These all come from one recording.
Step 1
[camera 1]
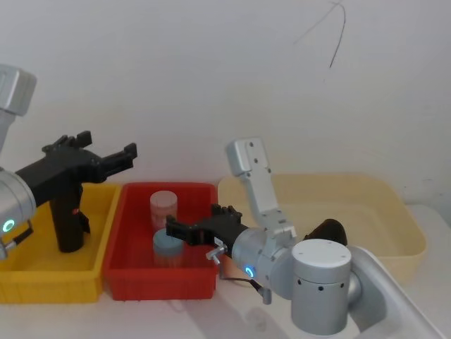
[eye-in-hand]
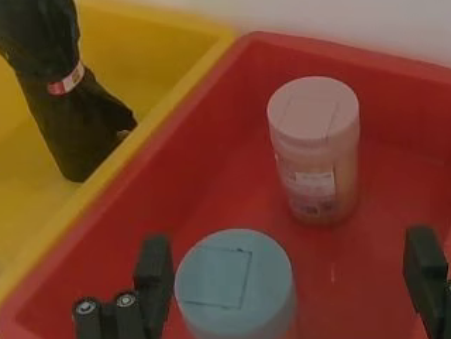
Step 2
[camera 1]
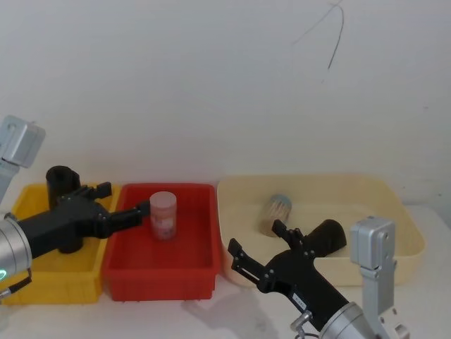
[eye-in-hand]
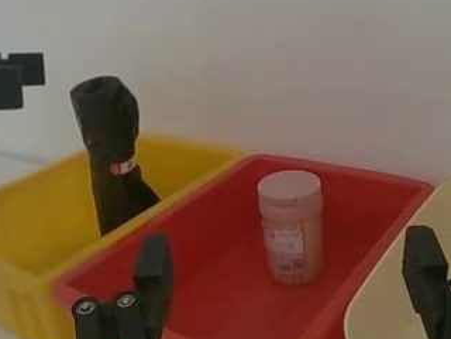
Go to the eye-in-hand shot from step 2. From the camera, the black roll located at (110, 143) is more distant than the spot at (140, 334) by 33.4 centimetres.
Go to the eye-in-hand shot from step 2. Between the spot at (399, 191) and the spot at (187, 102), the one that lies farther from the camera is the spot at (187, 102).
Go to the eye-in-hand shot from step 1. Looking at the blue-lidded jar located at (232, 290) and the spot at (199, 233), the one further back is the spot at (199, 233).
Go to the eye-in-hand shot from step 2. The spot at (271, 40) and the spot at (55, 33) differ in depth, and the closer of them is the spot at (271, 40).
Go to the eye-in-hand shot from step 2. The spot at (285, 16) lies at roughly 49.0 centimetres from the camera.
